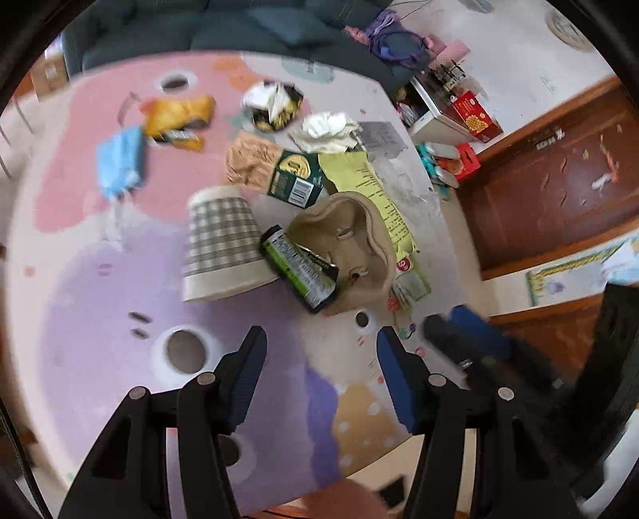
Query: Distance between point (412, 325) and the blue face mask near (120, 164) please
I need it in centimeters.
Result: 39.1 centimeters
Query: What is the distance between the camera and the orange wrapper near (180, 120)? I need it in centimeters.
Result: 21.1 centimeters
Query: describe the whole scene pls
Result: A table with a colorful cartoon-patterned cover holds a pile of litter, including crumpled wrappers, a checked cup, a brown molded container and a blue face mask. Black gripper jaws reach in from the bottom of the view. A dark sofa, a reddish-brown wooden door and some clutter are in the background.
Query: What's the depth to the brown paper tray near (352, 248)? I need it in centimeters.
Result: 24.6 centimeters
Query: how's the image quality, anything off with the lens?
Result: It's a wide fisheye view with dark corners, bright enough and mostly clear on the table items.
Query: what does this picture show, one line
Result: A view from above of assorted trash and wrappers on a cartoon-print table, with black gripper fingers in the foreground.
